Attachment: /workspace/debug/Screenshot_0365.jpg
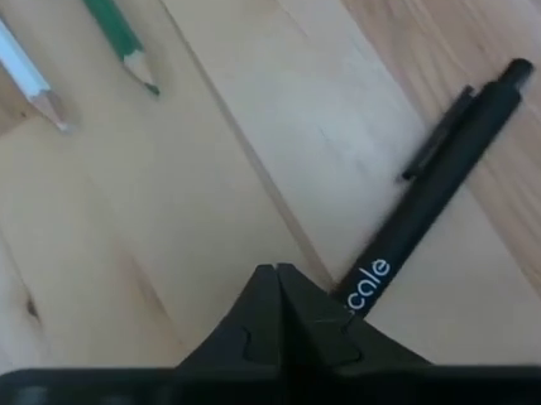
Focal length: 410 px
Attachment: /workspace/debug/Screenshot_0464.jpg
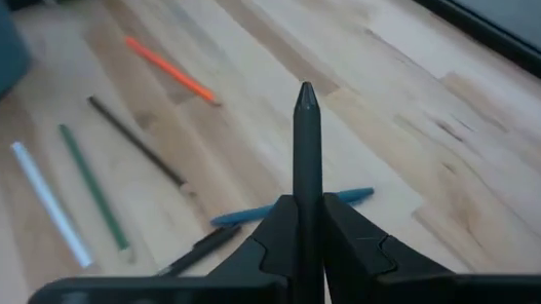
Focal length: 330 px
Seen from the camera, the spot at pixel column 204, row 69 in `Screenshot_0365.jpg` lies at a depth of 4 inches.
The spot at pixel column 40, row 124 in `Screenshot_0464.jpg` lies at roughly 14 inches from the camera.
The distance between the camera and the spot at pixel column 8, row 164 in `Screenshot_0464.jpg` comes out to 13 inches.
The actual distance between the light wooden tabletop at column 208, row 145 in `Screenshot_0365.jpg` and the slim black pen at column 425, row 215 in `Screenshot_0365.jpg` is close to 2 inches.
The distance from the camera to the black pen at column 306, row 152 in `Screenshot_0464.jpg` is 5 inches.
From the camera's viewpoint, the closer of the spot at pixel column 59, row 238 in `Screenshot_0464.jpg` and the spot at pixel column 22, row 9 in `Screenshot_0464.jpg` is the spot at pixel column 59, row 238 in `Screenshot_0464.jpg`.
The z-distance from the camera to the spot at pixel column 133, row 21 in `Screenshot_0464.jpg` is 17 inches.
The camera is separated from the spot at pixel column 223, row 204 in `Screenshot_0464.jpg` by 12 inches.
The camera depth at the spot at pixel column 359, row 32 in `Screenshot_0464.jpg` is 17 inches.
